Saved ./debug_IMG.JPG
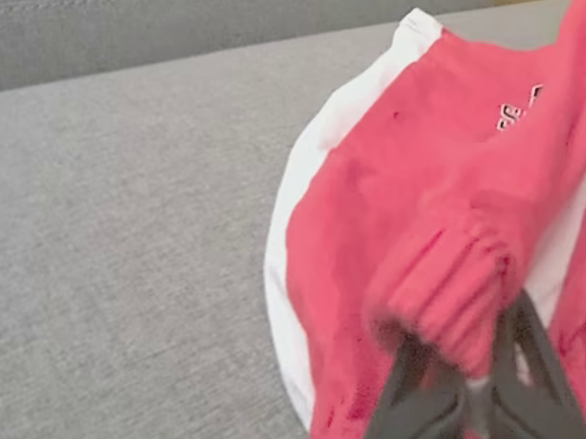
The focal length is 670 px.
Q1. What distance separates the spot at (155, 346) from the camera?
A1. About 19.1 centimeters.

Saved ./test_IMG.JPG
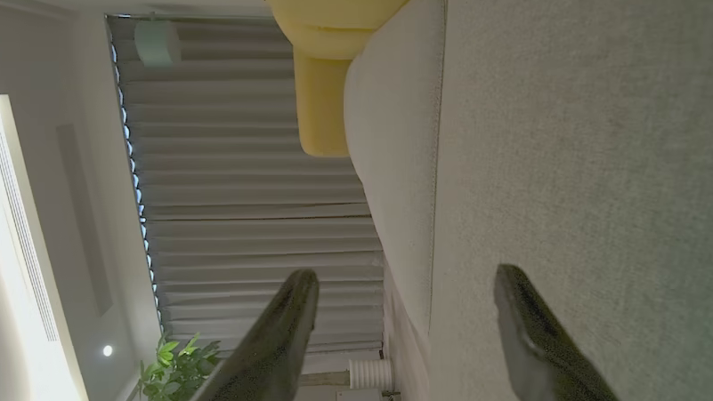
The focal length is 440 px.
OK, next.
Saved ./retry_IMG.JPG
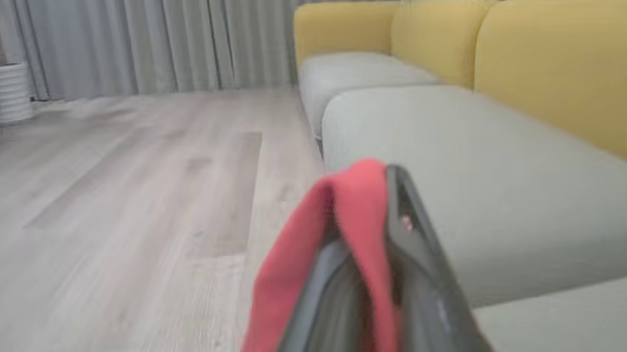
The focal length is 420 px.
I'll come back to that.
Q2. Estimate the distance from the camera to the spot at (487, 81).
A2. About 141.5 centimeters.

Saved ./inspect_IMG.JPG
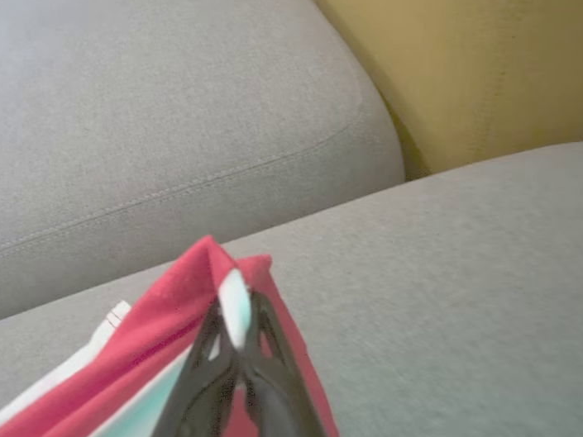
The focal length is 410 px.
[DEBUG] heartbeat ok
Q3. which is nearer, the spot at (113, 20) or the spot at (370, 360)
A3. The spot at (370, 360).

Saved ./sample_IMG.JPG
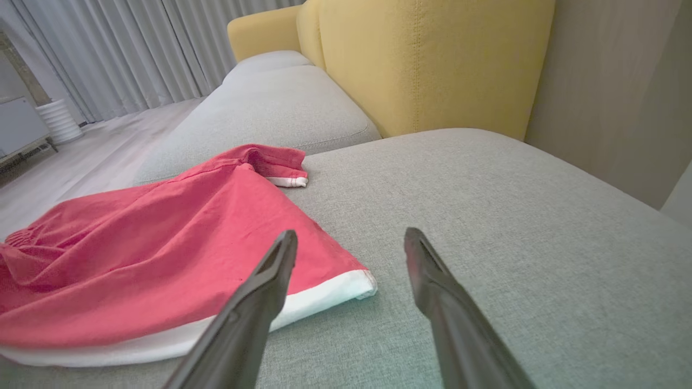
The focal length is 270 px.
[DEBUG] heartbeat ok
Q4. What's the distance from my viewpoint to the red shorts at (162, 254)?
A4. About 20.1 centimeters.

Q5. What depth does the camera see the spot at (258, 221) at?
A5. About 21.8 centimeters.

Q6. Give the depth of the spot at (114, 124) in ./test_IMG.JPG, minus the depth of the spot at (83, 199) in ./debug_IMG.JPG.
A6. 330.2 centimeters.

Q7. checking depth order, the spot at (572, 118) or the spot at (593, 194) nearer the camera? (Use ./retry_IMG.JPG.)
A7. The spot at (593, 194).

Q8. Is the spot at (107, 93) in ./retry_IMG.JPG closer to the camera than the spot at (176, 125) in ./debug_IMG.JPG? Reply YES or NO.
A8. NO.

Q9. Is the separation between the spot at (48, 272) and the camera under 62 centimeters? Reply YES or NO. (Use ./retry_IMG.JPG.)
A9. NO.

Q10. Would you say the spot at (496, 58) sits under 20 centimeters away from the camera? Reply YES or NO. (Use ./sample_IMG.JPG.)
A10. NO.

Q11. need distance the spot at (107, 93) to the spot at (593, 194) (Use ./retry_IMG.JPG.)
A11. About 349.9 centimeters.

